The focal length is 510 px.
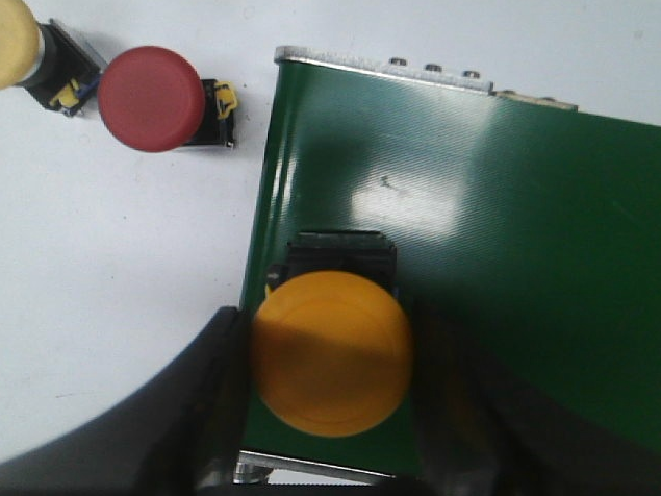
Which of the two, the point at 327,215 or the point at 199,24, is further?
the point at 199,24

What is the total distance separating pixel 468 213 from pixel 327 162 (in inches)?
2.22

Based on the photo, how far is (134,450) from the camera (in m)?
0.07

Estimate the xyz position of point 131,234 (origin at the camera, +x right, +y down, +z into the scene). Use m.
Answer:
(-0.101, -0.007, 0.262)

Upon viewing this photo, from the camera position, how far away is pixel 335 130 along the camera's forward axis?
0.614 feet

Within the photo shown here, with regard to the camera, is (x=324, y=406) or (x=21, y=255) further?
(x=21, y=255)

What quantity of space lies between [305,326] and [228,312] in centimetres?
1.8

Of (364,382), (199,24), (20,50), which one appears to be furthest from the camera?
(199,24)

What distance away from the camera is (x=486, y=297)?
19.5cm

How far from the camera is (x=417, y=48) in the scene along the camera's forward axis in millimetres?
251

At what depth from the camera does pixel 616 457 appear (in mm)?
66

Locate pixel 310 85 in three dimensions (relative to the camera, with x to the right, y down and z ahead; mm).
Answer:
(-7, -59, 185)

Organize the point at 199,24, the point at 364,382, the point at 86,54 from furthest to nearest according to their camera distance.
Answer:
1. the point at 199,24
2. the point at 86,54
3. the point at 364,382

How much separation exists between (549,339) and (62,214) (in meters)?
0.23

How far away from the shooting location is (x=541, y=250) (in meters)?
0.19

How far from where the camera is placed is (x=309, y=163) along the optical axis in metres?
0.19

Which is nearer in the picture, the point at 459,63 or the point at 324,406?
the point at 324,406

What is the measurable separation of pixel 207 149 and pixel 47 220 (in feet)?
0.29

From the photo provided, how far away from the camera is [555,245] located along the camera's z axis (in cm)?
19.2

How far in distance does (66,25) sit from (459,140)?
200mm

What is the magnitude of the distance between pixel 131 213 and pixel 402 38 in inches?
6.38

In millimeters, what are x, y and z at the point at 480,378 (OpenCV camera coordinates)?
(26, 23, 90)

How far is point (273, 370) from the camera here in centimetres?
11.9
